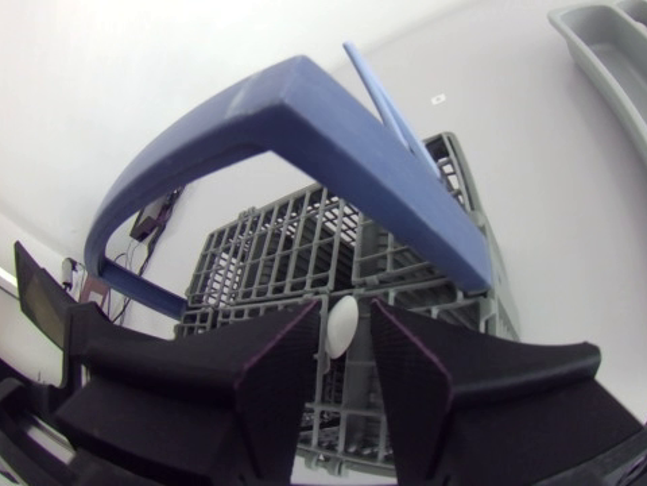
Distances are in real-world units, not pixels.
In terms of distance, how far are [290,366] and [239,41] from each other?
0.674 m

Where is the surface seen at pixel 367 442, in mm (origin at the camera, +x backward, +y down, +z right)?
(-94, 73, 14)

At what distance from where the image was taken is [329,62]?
0.571m

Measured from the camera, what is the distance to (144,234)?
0.966m

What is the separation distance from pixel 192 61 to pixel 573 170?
0.739 meters

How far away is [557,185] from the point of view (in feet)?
0.626

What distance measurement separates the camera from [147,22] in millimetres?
471

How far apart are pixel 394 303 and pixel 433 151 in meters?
0.079

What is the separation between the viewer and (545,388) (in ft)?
0.119

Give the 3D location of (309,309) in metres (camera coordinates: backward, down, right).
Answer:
(-0.088, 0.019, -0.004)

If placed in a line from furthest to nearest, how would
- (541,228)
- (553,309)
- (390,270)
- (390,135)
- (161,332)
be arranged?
(161,332), (541,228), (553,309), (390,270), (390,135)

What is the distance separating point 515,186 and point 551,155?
0.047 metres

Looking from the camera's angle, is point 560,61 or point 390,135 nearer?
point 390,135

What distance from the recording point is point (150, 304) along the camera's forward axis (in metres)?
0.201

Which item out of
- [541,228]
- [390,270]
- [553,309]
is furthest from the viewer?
[541,228]

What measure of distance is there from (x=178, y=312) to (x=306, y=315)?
0.547 feet

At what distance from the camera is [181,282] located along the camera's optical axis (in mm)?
576

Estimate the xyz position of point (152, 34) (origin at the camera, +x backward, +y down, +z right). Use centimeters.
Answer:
(-50.2, -46.5, -40.6)

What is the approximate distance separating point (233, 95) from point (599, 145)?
28.3 centimetres

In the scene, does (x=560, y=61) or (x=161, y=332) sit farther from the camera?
(x=161, y=332)

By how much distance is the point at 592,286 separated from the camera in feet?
0.477

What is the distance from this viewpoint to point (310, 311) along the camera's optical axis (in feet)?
0.290

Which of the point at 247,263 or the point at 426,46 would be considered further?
the point at 426,46
